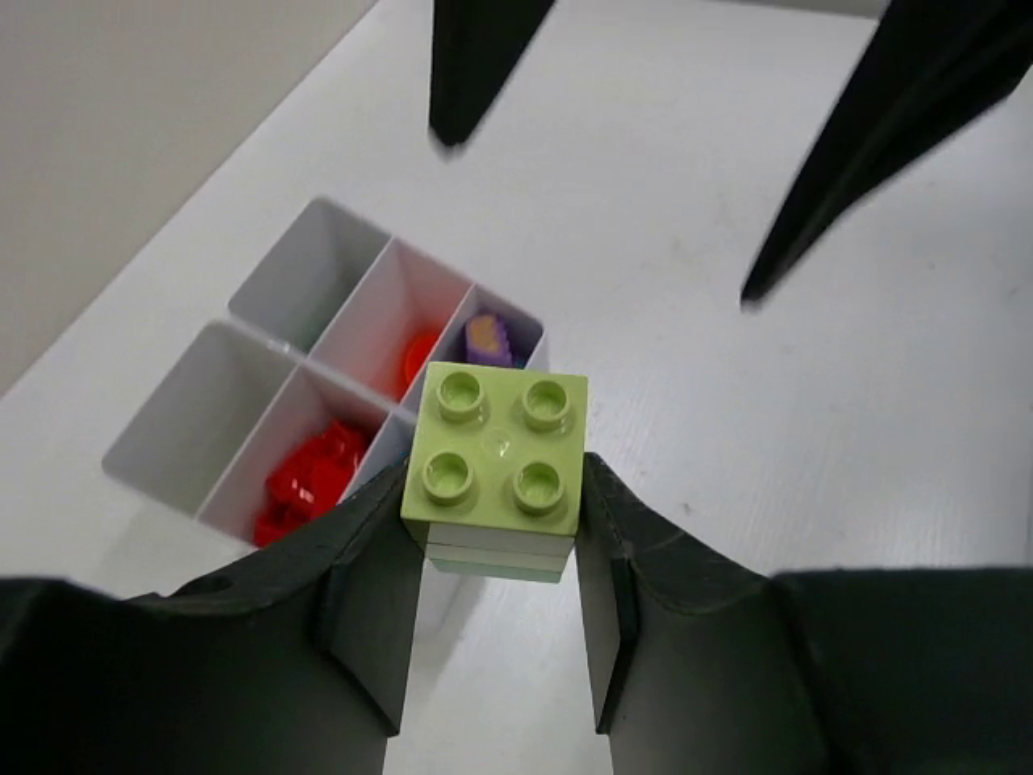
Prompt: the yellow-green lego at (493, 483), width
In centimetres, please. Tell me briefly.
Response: The span of the yellow-green lego at (493, 483) from edge to edge is 3.1 cm.

